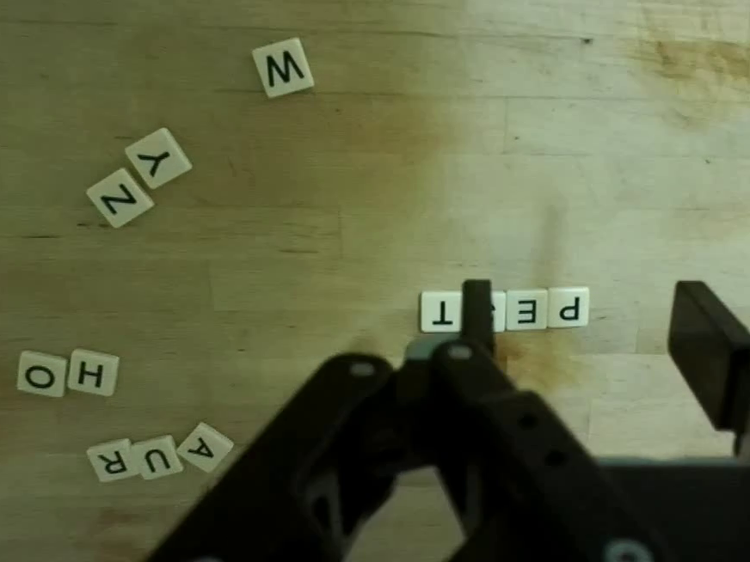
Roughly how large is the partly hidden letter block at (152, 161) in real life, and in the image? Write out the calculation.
Physical size ≈ 1.9 cm
Endpoints: (137, 171), (179, 146)
Size in pixels = √((179 - 137)² + (171 - 146)²) = 49 px
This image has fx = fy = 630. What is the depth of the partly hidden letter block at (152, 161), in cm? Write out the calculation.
Distance = focal length · physical size / size in pixels = 630 · 1.9 / 49 = 24.4 cm
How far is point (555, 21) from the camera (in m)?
0.25
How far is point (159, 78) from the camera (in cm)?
24.5
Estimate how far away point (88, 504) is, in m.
0.30
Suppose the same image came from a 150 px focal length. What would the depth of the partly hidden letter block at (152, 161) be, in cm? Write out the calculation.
Distance = focal length · physical size / size in pixels = 150 · 1.9 / 49 = 5.8 cm
